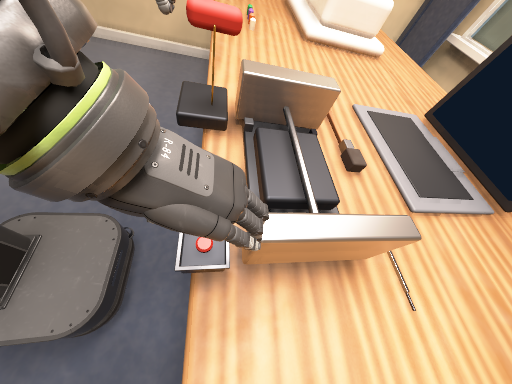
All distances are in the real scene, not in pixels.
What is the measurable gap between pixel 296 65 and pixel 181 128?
1069mm

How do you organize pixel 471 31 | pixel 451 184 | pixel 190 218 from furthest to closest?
1. pixel 471 31
2. pixel 451 184
3. pixel 190 218

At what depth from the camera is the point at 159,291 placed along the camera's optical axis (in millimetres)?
938

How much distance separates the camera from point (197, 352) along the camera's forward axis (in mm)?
257

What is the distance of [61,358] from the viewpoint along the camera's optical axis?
753 mm

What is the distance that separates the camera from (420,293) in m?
0.376

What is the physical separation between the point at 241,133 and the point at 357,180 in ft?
1.087

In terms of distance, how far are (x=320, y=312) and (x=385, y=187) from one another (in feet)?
1.247

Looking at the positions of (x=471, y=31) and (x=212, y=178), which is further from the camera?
(x=471, y=31)

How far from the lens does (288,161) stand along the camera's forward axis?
1.319 feet

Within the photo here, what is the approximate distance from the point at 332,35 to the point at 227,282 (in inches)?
47.67

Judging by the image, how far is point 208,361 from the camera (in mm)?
255

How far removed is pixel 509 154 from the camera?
544 mm

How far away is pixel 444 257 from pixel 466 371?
0.676ft

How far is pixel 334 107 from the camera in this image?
2.243 ft

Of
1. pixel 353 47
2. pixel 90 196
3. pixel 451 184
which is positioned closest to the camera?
pixel 90 196

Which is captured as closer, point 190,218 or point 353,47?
point 190,218

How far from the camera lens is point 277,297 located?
315 mm

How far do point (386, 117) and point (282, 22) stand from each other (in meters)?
0.811

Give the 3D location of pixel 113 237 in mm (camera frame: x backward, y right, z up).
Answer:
(-795, -591, -189)

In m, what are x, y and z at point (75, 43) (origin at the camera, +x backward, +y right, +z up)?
(-0.066, -0.062, 0.051)

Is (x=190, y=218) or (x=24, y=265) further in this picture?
(x=24, y=265)

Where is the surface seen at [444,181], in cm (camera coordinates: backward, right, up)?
(-56.1, 55.3, 3.1)
